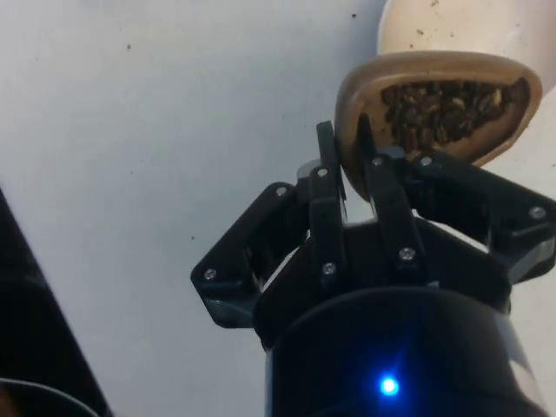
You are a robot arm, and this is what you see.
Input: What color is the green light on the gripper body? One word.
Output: Blue
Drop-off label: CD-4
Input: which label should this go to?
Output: It should go to CD-4.
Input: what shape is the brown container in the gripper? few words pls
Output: Rounded and elongated, like a scoop
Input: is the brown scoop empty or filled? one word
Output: Filled
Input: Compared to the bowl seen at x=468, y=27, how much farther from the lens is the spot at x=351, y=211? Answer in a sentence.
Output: The camera's distance to the spot at x=351, y=211 is greater than its distance to the bowl seen at x=468, y=27 by 10.2 centimetres.
